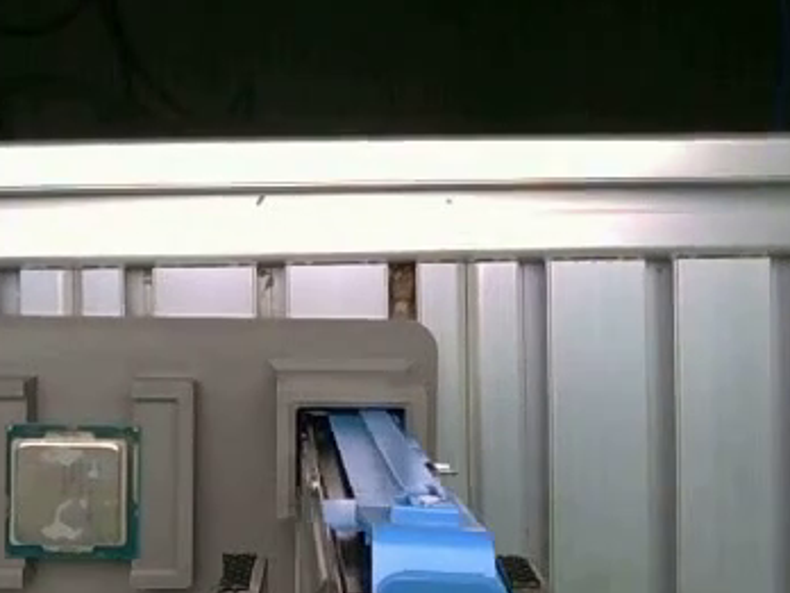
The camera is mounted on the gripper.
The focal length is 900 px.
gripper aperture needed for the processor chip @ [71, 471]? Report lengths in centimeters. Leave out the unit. 3.4
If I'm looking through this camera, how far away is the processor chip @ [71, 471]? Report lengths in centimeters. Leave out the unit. 25.0
